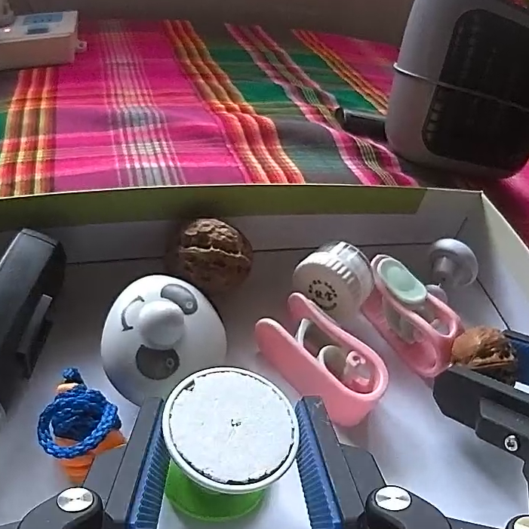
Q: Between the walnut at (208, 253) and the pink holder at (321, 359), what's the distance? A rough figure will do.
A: About 5 centimetres.
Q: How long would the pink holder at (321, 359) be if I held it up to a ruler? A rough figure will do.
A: About 4 centimetres.
